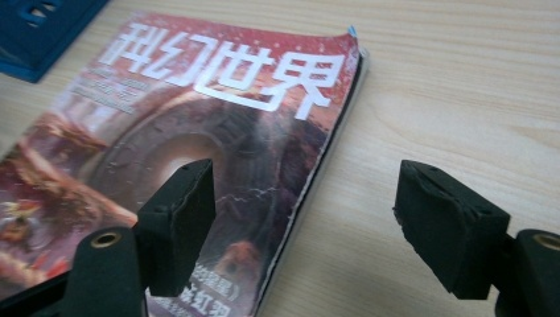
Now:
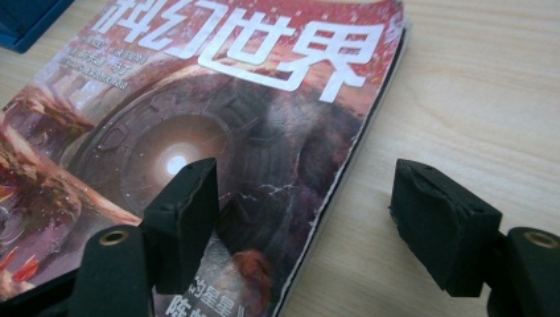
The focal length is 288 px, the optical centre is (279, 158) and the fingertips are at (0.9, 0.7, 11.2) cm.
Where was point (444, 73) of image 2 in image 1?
[398, 91]
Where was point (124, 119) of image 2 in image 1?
[133, 139]
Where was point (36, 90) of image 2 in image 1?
[52, 116]
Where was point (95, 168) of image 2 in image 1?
[111, 181]
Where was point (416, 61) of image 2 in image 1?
[376, 82]
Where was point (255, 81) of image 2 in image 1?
[242, 103]
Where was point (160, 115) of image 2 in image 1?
[164, 135]
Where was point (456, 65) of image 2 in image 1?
[407, 84]
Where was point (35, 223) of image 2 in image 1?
[60, 230]
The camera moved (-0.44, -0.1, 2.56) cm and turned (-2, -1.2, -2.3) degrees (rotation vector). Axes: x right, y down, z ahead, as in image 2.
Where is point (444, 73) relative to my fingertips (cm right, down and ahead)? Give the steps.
Same point in image 1: (398, 91)
Lens distortion: small
Corrected for the turn = (398, 91) rotated by (2, 1.2, 2.3) degrees = (409, 85)
Shift in x = 409 - 444 = -35 px
Pixels from centre = 409 - 279 = 130 px
Depth = (focal length * move right - pixels from centre * move ahead) / shift = (288 * (-0.44) - 130 * 2.56) / (-35) = (-126.72 - 332.8) / (-35) = -459.52 / (-35) = 13.1 cm
Right of the camera = (x - centre x) * depth / focal length = (444 - 279) * 13.1 / 288 = 7.5 cm
Down from the camera = (y - centre y) * depth / focal length = (73 - 158) * 13.1 / 288 = -3.9 cm
From the fingertips = (right, down, depth) - fingertips = (7.5, -3.9, 13.1) - (0.9, 0.7, 11.2) = (6.6, -4.6, 1.9) cm
If I closed now, would that point be between the fingertips? no
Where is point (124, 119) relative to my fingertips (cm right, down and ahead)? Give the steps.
Same point in image 1: (133, 139)
Lens distortion: small
Corrected for the turn = (133, 139) rotated by (2, 1.2, 2.3) degrees = (141, 123)
Shift in x = 141 - 124 = 17 px
Pixels from centre = 141 - 279 = -138 px
Depth = (focal length * move right - pixels from centre * move ahead) / shift = (288 * (-0.44) - (-138) * 2.56) / 17 = (-126.72 - (-353.28)) / 17 = 226.56 / 17 = 13.3 cm
Right of the camera = (x - centre x) * depth / focal length = (124 - 279) * 13.3 / 288 = -7.2 cm
Down from the camera = (y - centre y) * depth / focal length = (119 - 158) * 13.3 / 288 = -1.8 cm
From the fingertips = (right, down, depth) - fingertips = (-7.2, -1.8, 13.3) - (0.9, 0.7, 11.2) = (-8.1, -2.5, 2.1) cm
If I closed now, would that point be between the fingertips? no
